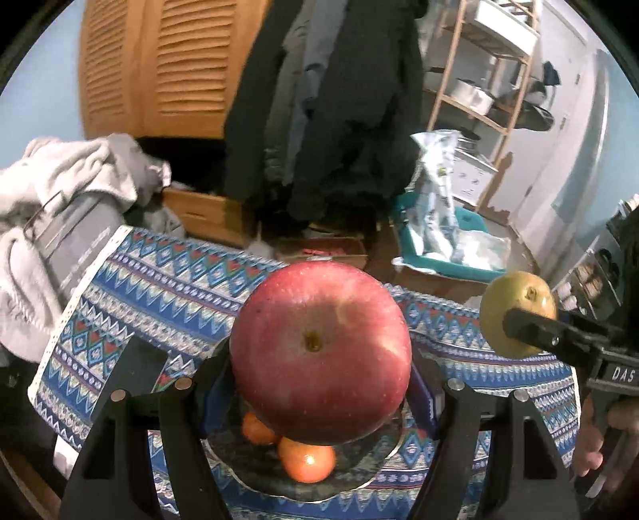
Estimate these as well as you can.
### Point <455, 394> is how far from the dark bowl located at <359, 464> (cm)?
roughly 26.2 centimetres

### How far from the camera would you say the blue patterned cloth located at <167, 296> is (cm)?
roughly 33.3 centimetres

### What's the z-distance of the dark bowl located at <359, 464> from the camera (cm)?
roughly 23.3 centimetres

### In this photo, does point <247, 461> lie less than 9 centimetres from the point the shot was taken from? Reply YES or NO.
NO

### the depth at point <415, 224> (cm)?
roughly 61.5 centimetres

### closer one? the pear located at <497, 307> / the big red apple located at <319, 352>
the big red apple

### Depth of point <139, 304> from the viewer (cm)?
roughly 30.8 centimetres

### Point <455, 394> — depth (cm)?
roughly 6.5 centimetres

